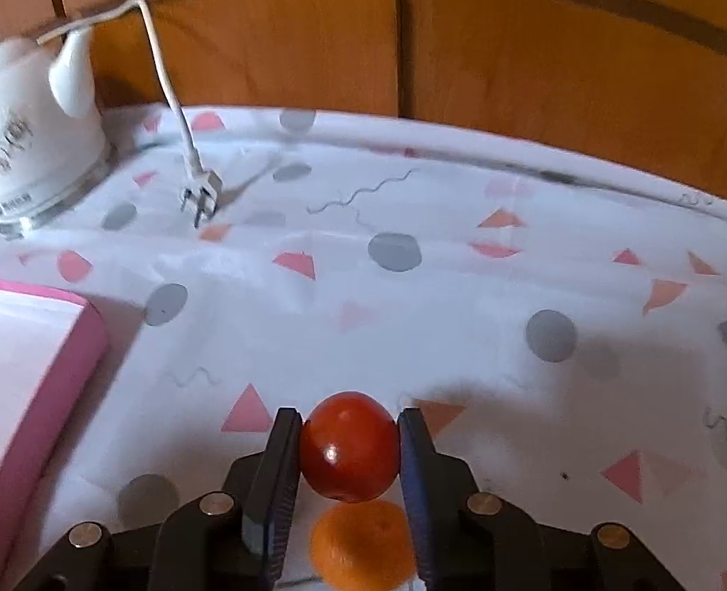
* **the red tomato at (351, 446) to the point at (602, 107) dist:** 31 cm
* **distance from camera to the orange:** 13 cm
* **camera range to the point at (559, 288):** 23 cm
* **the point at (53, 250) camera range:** 26 cm
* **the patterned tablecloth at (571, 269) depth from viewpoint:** 23 cm
